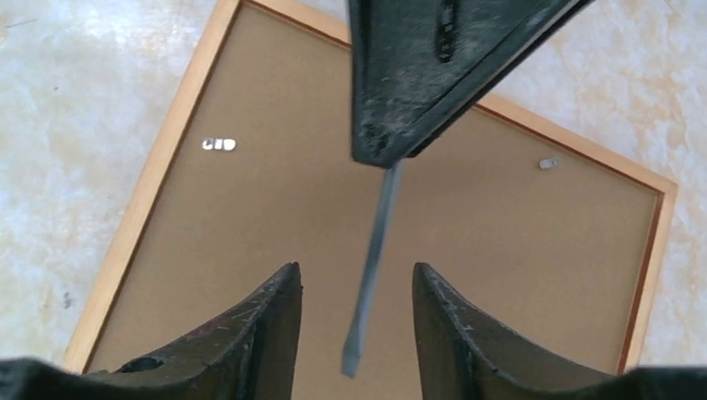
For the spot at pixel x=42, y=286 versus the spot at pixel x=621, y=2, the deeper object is the spot at pixel x=621, y=2.
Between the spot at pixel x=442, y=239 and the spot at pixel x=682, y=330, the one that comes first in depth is the spot at pixel x=442, y=239.
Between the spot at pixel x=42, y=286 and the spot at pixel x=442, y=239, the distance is 28.7 cm.
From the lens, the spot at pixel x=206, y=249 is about 33.6 cm away.
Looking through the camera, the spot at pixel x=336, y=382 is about 34.7 cm away.
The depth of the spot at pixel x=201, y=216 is 33.7 cm.
